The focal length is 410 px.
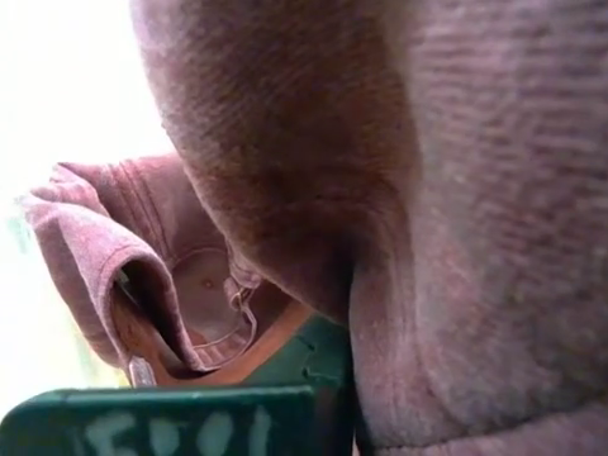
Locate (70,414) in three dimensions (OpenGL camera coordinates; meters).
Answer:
(-0.020, -0.016, -0.037)

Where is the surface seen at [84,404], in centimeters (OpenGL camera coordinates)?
(-1.9, -1.5, -3.7)

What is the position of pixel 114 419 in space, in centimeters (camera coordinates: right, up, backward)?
(-1.6, -1.7, -3.7)

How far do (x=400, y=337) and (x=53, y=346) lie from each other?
243 millimetres

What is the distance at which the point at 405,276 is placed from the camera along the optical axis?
0.221 ft

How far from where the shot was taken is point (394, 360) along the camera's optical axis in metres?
0.07

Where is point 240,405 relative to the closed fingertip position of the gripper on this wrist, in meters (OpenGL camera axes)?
(-0.027, 0.005, 0.072)

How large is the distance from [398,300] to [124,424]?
0.04m

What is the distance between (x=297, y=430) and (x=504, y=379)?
0.03 meters

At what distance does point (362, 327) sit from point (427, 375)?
16mm

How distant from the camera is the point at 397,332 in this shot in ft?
0.22

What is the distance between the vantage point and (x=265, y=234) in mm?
83

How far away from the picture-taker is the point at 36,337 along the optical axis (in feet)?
0.80

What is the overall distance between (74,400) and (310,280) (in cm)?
5.5

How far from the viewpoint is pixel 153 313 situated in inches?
8.23

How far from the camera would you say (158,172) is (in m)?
0.27

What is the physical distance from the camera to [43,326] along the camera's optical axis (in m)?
0.25

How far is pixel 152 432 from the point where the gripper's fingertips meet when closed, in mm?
79

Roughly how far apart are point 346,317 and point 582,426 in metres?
0.05

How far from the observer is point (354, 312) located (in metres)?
0.08
